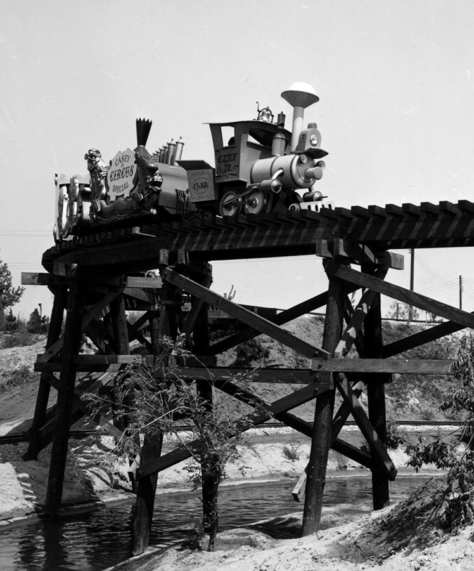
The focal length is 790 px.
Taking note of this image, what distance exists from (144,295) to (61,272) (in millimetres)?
5195

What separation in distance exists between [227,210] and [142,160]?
2368mm

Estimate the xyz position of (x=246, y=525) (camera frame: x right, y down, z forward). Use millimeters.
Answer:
(182, 4749, 15742)

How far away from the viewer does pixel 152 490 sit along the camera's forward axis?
1402 centimetres

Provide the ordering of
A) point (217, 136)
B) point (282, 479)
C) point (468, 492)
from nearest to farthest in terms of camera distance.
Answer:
point (468, 492) < point (217, 136) < point (282, 479)

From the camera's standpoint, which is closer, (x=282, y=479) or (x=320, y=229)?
(x=320, y=229)

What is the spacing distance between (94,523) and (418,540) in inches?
355

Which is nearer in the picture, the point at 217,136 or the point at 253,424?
the point at 253,424

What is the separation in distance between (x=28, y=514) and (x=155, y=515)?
283 centimetres

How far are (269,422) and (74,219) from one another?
16.1m

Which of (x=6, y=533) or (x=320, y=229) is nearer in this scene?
(x=320, y=229)

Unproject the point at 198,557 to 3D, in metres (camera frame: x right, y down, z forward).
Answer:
(-0.57, 4.06, 11.84)

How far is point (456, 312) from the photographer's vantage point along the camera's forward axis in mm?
11383

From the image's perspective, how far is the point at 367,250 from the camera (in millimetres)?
13211

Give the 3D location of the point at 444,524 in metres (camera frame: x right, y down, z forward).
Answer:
(2.56, 2.94, 9.78)

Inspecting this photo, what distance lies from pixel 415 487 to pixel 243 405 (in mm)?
11824

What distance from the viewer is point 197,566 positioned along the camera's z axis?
1150 centimetres

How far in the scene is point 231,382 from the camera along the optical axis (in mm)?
14031

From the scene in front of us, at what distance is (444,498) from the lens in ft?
33.8

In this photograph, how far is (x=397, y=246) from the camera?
504 inches

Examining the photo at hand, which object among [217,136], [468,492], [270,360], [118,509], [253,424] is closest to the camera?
[468,492]

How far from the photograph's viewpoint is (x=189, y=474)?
2217 cm

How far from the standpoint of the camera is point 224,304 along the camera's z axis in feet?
44.5
